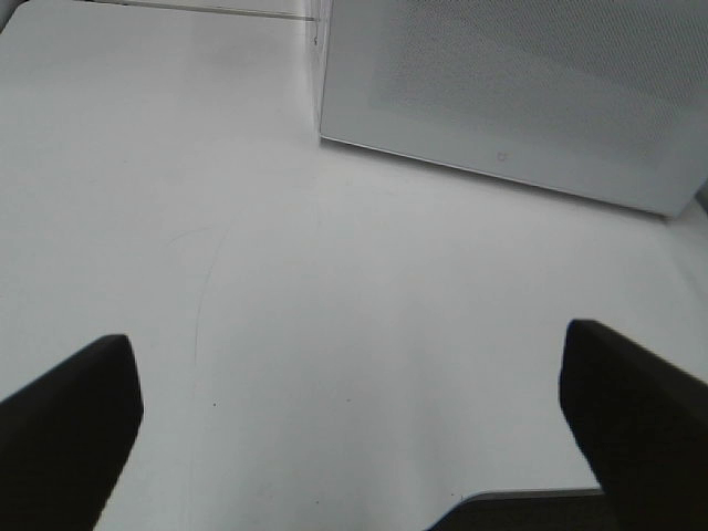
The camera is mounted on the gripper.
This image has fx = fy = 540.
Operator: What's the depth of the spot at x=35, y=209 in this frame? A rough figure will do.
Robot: roughly 46 centimetres
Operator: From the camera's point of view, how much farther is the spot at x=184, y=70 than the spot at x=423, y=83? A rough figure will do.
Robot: roughly 13 centimetres
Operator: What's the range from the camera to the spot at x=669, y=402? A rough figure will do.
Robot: roughly 9 centimetres
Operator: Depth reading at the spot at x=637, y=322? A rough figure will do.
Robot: roughly 45 centimetres
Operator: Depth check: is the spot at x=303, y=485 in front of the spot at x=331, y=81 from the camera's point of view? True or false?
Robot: true
